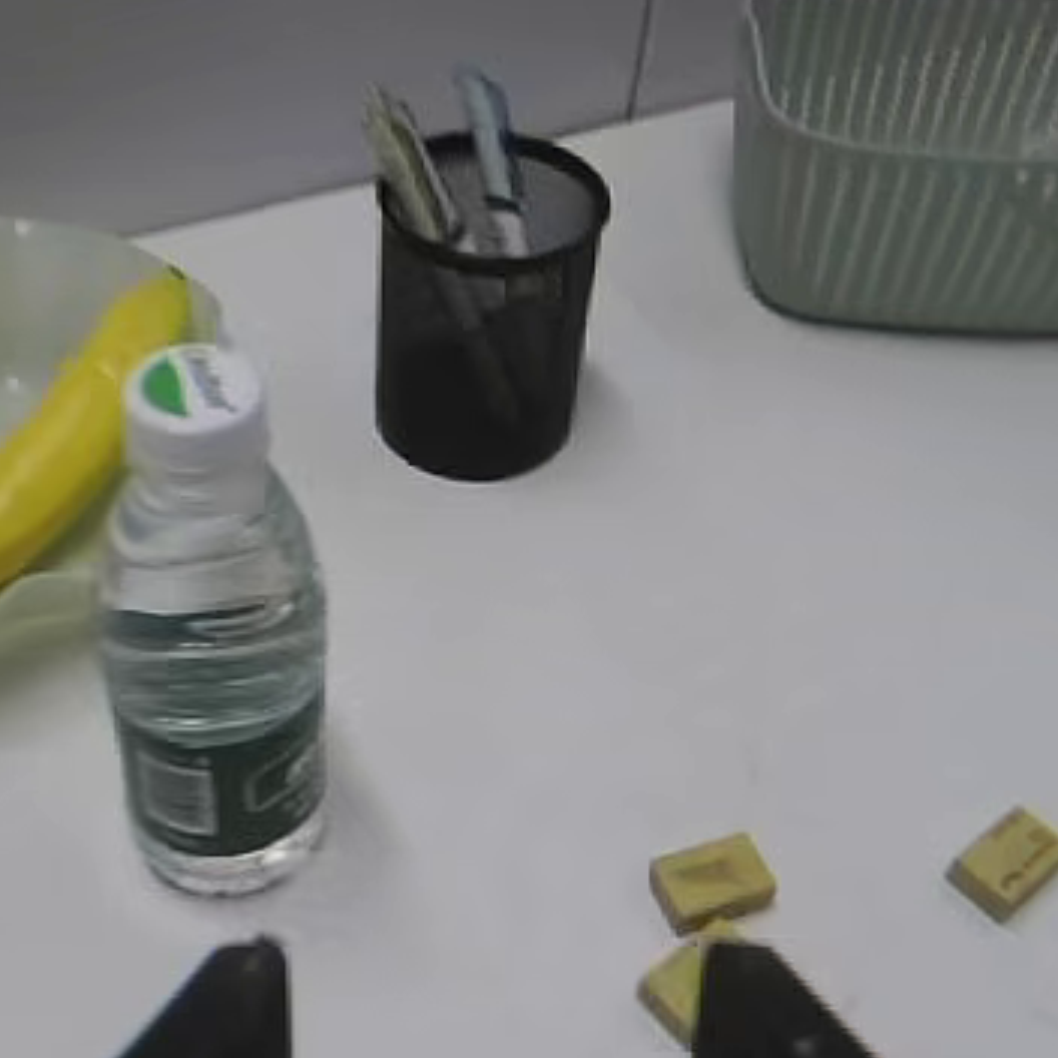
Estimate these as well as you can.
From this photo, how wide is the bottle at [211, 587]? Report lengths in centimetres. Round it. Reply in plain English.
The width of the bottle at [211, 587] is 5 centimetres.

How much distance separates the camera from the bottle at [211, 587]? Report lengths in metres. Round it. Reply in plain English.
From where the picture was taken, the bottle at [211, 587] is about 0.35 metres away.

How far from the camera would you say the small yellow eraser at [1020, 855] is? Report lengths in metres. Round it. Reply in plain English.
Looking through the camera, the small yellow eraser at [1020, 855] is about 0.45 metres away.

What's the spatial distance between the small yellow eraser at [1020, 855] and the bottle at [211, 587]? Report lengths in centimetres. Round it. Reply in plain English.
A string stretched from the small yellow eraser at [1020, 855] to the bottle at [211, 587] would measure 26 centimetres.

